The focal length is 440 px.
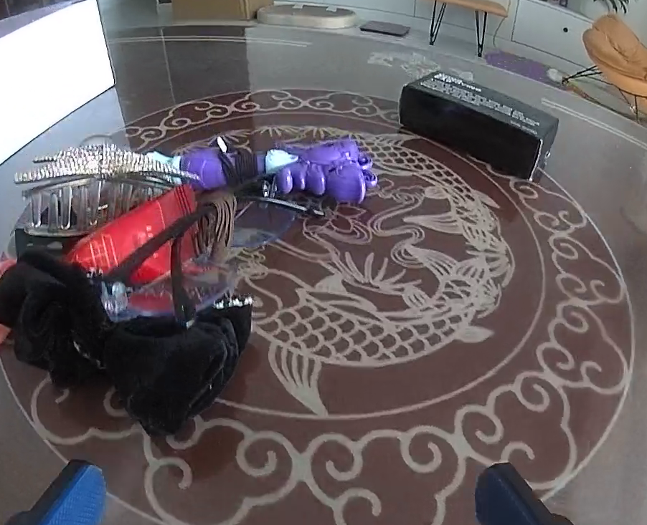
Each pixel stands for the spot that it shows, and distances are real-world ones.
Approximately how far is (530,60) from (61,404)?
2.717 meters

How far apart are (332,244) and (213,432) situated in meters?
0.107

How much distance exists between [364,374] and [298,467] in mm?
44

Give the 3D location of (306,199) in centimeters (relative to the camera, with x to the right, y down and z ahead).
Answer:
(-0.9, -3.4, 23.8)

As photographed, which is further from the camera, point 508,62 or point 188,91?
point 508,62

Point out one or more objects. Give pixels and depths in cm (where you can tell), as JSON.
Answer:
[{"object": "red packet", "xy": [130, 248]}, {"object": "purple toy", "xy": [316, 169], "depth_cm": 22.4}, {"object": "black velvet scrunchie", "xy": [137, 341], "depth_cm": 12.4}, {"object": "glass-topped table", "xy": [424, 491]}, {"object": "black rectangular box", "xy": [478, 122], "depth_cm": 26.8}]

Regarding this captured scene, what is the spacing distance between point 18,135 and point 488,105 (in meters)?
0.361

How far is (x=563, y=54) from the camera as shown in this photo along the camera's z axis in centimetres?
210.4

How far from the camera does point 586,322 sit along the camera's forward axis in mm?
186

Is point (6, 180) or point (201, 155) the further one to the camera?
point (6, 180)

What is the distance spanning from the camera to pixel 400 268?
8.02 inches

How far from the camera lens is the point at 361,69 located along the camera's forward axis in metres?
0.398

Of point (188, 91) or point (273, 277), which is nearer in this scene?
point (273, 277)

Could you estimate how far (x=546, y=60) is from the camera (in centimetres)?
217.1

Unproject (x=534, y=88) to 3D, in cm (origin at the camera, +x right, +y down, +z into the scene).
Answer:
(22.9, -19.8, 41.9)

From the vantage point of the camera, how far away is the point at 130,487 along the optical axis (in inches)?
4.91

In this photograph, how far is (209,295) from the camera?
0.499ft

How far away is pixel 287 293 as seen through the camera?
0.190m
